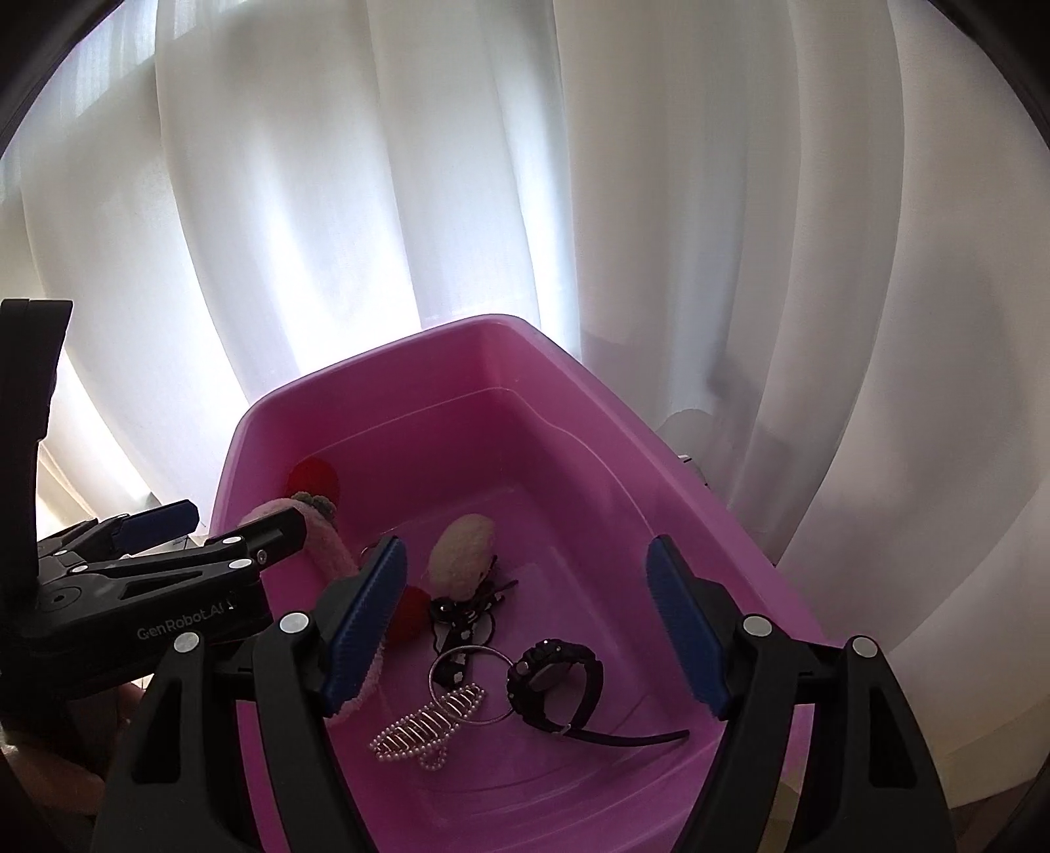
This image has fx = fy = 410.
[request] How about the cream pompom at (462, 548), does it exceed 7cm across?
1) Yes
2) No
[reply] 2
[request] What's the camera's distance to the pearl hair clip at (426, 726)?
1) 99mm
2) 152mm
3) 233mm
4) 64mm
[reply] 3
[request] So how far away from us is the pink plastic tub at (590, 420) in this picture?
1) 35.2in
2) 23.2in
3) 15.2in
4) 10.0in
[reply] 4
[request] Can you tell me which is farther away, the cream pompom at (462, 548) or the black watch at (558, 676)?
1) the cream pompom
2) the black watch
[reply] 1
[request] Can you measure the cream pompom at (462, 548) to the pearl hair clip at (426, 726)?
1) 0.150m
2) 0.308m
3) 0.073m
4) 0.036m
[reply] 1
